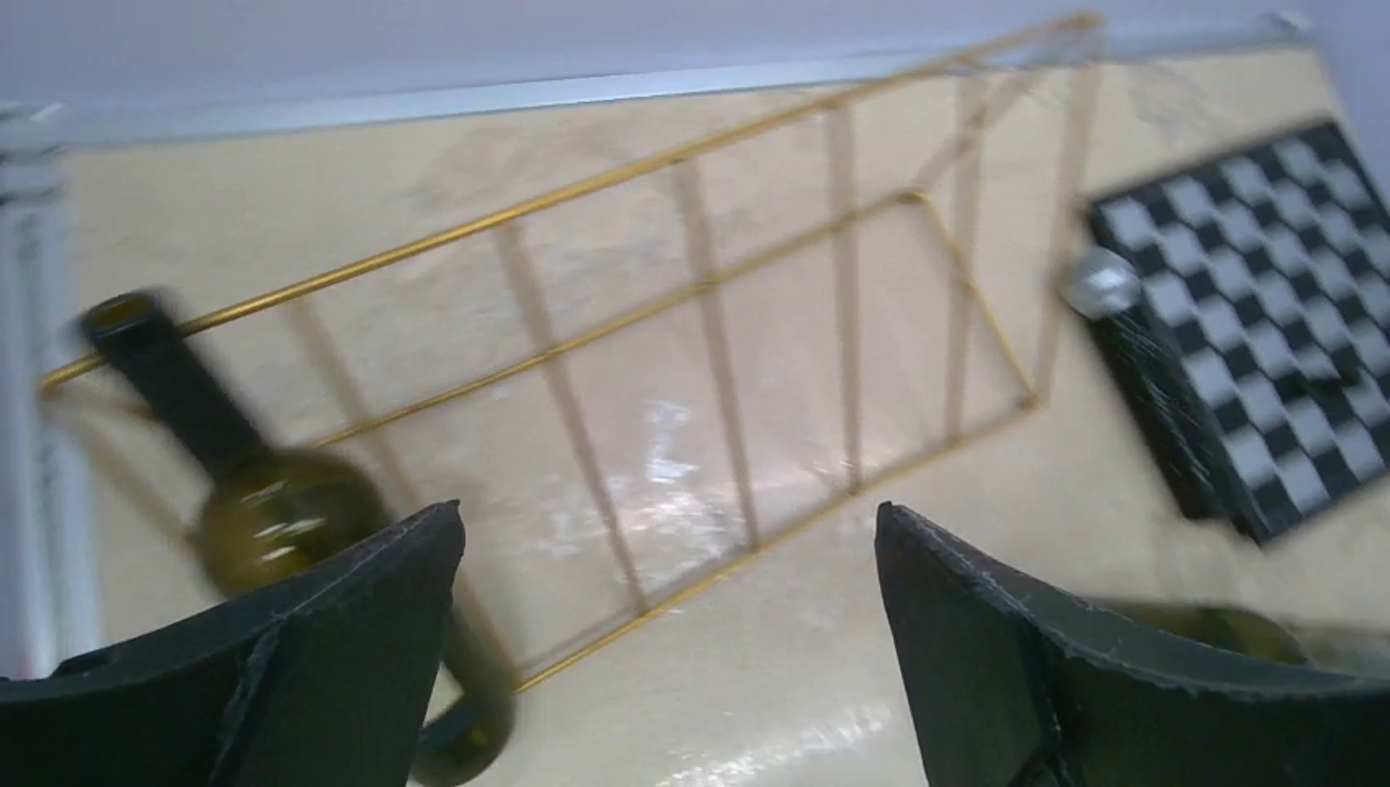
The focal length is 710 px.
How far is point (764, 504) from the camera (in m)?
0.498
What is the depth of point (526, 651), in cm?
44.6
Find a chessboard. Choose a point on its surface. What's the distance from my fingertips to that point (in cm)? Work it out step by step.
Where the fingertips would meet: pixel (667, 515), depth ≈ 14.8 cm
Chessboard: pixel (1248, 343), depth ≈ 59.2 cm
Ahead = object depth − fingertip depth = 59.2 − 14.8 = 44.4 cm
Right of the fingertips ≈ 46.9 cm
Down from the fingertips ≈ -7.2 cm
Straight-line distance = √(ahead² + right² + down²) = √(44.4² + 46.9² + (-7.2)²) = 65.0 cm
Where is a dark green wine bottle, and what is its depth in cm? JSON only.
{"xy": [292, 507], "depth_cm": 27.5}
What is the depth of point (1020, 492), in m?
0.541
